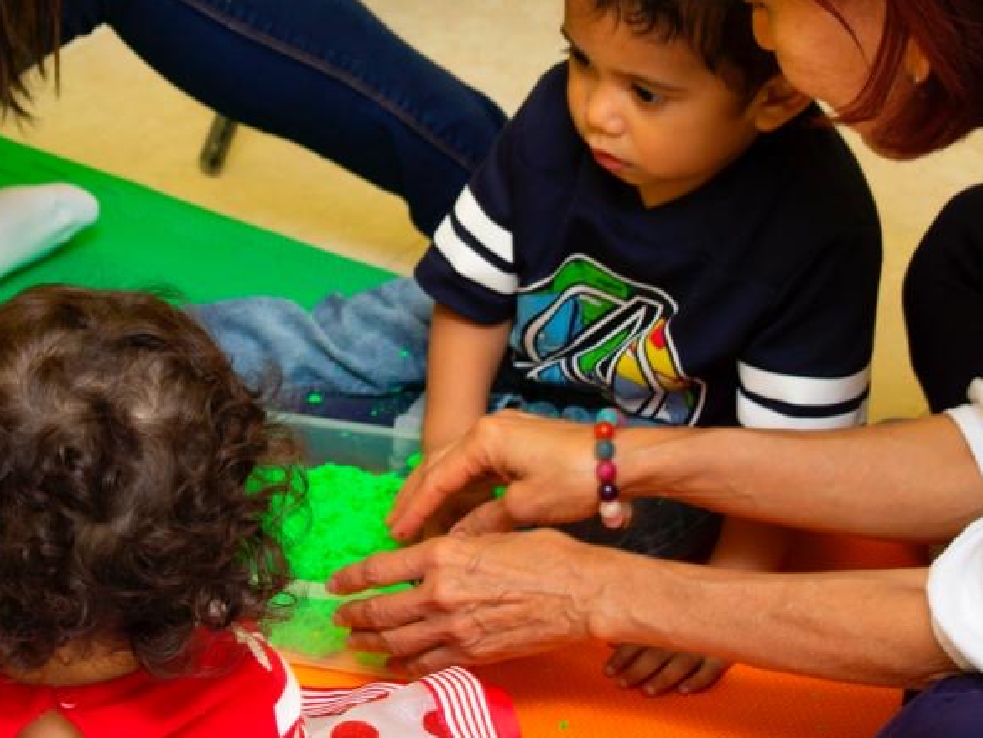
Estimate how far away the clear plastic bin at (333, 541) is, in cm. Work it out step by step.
Edges: (352, 422), (319, 669)
Actual size ≈ 18.9 cm
Apparent size = √((352 − 319)² + (669 − 422)²) = 249 px
Focal length ≈ 2130 px
Distance from the camera = focal length × actual size ÷ apparent size = 2130 × 18.9 ÷ 249 = 161.7 cm
